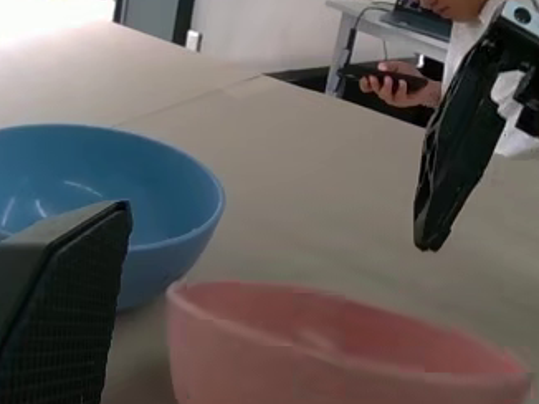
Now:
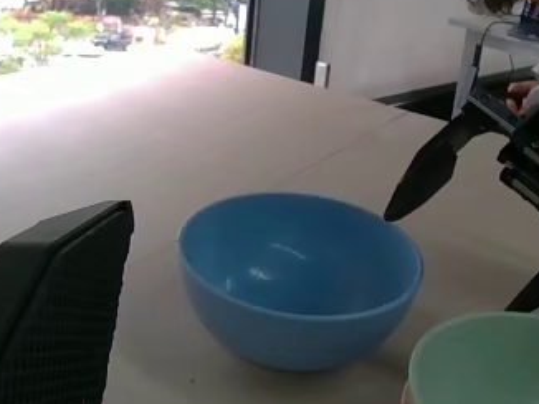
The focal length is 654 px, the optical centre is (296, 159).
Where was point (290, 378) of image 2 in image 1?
hidden
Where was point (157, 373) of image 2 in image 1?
out of view
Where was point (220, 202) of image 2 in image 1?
[36, 137]
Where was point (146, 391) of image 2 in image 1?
out of view
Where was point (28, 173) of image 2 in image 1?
out of view
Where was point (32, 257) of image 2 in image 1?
on the gripper
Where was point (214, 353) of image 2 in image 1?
out of view
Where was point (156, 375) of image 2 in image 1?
out of view
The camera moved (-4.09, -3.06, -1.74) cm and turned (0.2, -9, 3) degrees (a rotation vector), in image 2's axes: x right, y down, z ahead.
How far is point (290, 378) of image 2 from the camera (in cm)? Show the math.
Same point in image 1: hidden, so can't triangulate
Depth ≈ 32.2 cm
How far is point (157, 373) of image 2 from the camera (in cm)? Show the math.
Same point in image 1: out of view, so can't triangulate
Depth ≈ 31.6 cm
